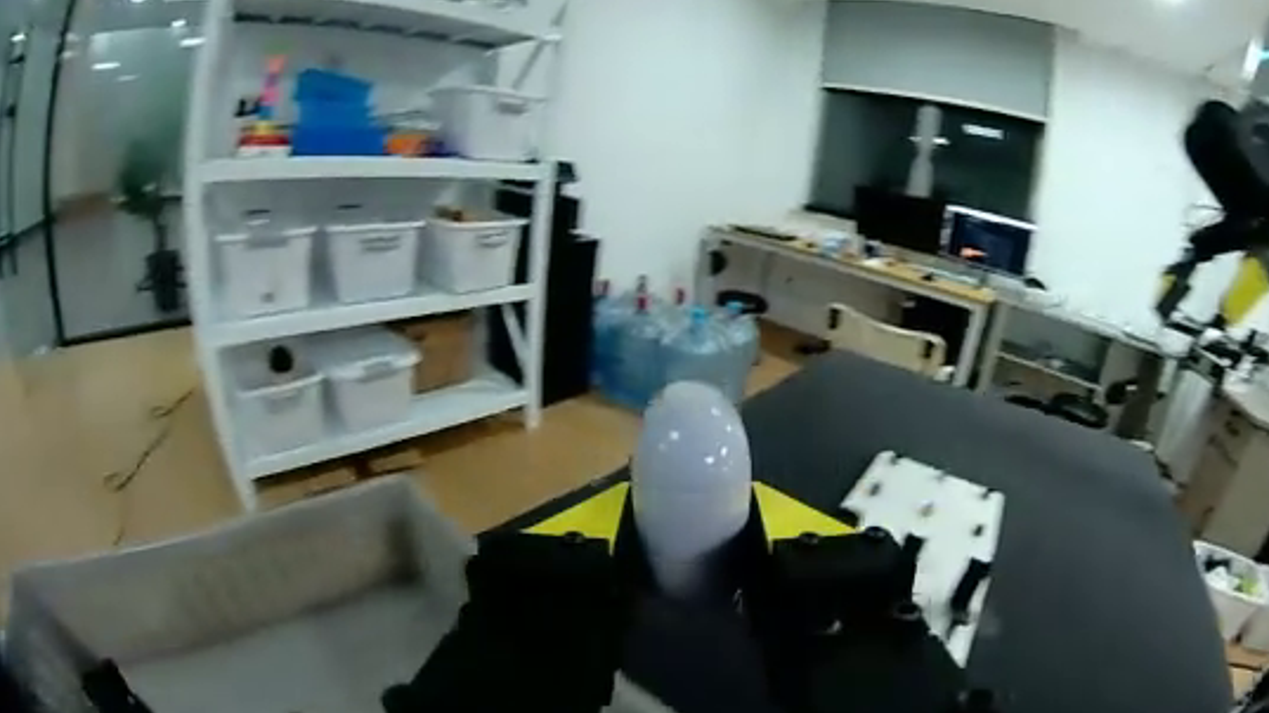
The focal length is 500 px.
Query: What's the actual width across the case at <691, 475> (millimeters)? Just the number.
Result: 24
